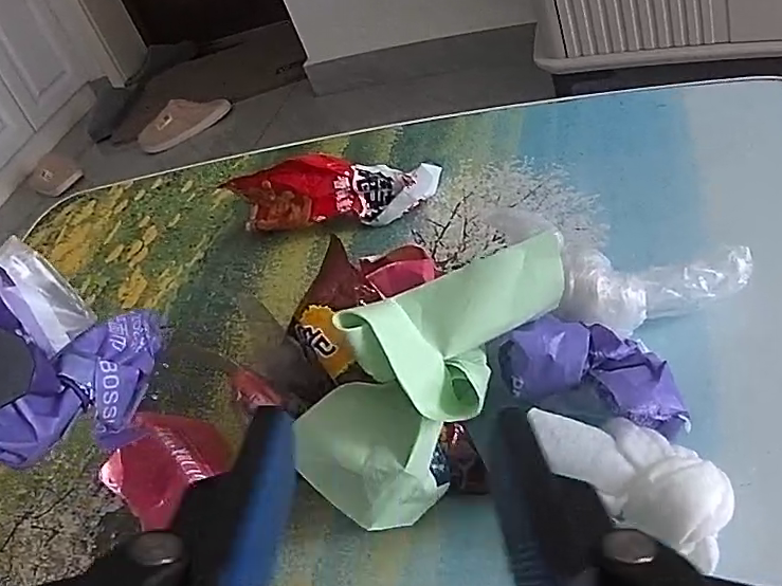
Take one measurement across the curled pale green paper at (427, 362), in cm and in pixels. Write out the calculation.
Physical size ≈ 4.8 cm
Edge pixels: (344, 311), (484, 397)
Apparent size = √((484 − 344)² + (397 − 311)²) = 164 px
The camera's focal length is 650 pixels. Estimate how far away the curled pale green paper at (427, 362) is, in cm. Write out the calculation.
Depth = focal length × physical size ÷ apparent size = 650 × 4.8 ÷ 164 = 19.0 cm
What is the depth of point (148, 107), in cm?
198.4
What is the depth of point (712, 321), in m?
0.225
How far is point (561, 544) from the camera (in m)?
0.079
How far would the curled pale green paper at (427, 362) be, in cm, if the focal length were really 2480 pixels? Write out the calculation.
Depth = focal length × physical size ÷ apparent size = 2480 × 4.8 ÷ 164 = 72.6 cm
